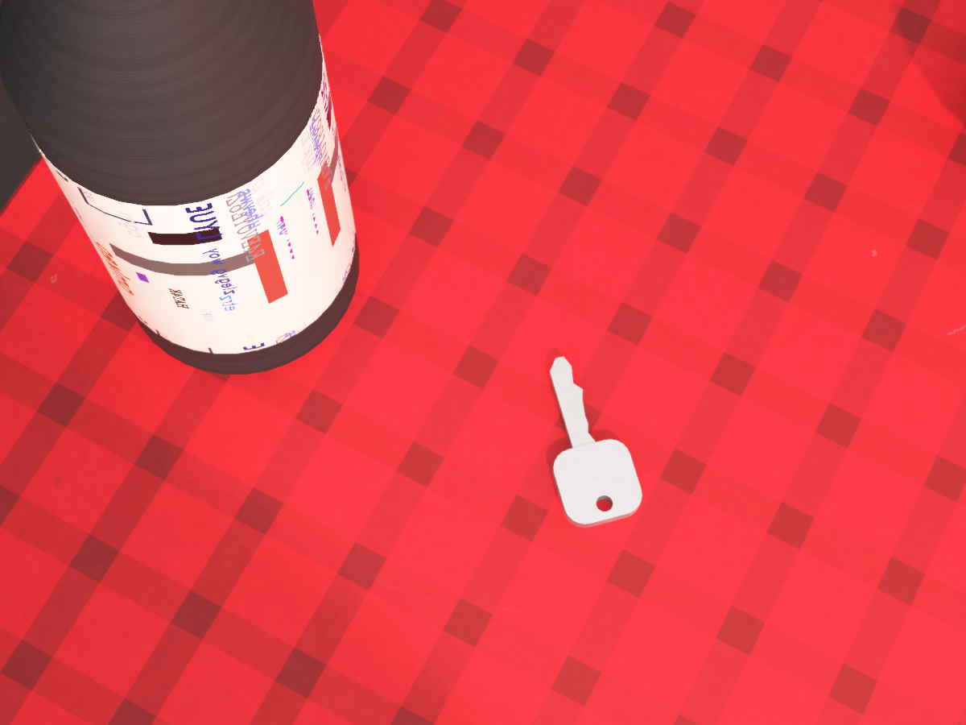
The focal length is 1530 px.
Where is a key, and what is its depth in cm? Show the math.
Location: (590, 462)
Opposite edges: (560, 357), (608, 521)
Apparent span = sqrt((608 - 560)**2 + (521 - 357)**2) = 171 px
True span ~ 4.3 cm
Distance = focal length * true span / apparent span = 1530 * 4.3 / 171 = 38.5 cm
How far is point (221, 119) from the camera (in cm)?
27.4
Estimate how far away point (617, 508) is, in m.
0.363
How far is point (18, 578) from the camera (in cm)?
36.1
